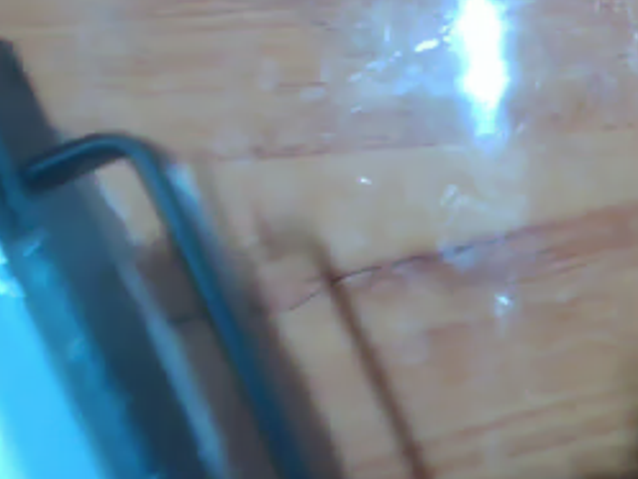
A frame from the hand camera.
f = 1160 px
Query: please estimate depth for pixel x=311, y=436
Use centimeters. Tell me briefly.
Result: The range from the camera to pixel x=311, y=436 is 42.2 centimeters.
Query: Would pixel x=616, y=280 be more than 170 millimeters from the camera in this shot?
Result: Yes.
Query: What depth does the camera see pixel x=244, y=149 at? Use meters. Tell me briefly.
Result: Looking through the camera, pixel x=244, y=149 is about 0.421 meters away.
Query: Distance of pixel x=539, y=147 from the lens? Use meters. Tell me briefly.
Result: The z-distance from the camera to pixel x=539, y=147 is 0.402 meters.
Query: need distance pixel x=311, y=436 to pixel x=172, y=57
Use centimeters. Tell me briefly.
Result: From pixel x=311, y=436 to pixel x=172, y=57 it is 14.5 centimeters.
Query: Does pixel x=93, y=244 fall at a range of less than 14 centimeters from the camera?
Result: No.
